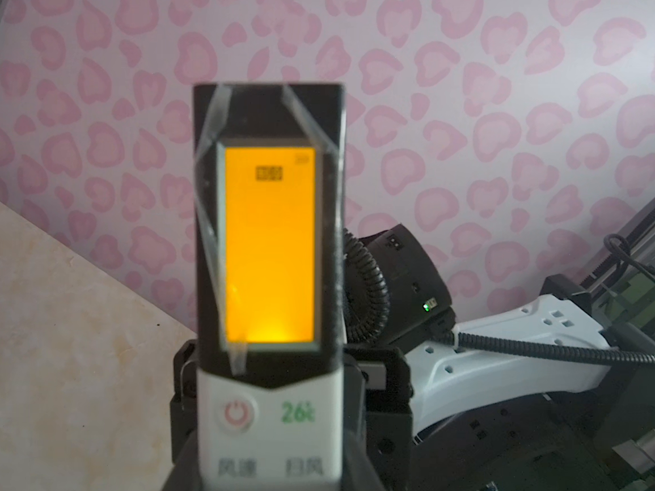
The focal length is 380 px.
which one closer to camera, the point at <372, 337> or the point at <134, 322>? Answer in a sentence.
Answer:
The point at <372, 337> is nearer the lens.
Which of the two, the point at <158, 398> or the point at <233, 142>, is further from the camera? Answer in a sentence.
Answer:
The point at <158, 398> is the farther one.
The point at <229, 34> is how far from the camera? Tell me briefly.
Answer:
0.56 metres from the camera.
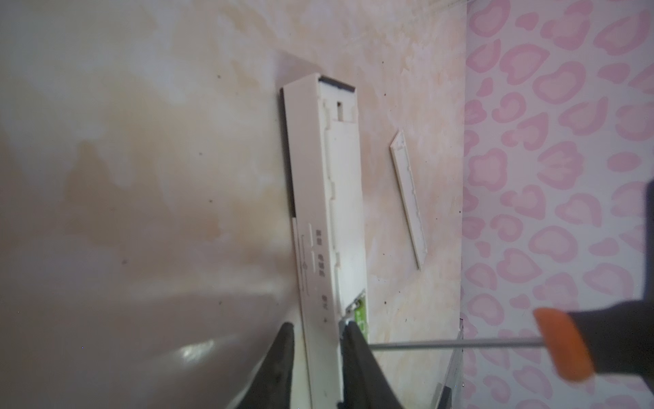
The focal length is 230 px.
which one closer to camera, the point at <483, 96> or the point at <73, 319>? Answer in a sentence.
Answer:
The point at <73, 319> is nearer the lens.
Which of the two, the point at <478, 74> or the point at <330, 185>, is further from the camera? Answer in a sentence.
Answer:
The point at <478, 74> is the farther one.
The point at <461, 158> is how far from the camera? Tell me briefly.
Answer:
0.48 metres from the camera.
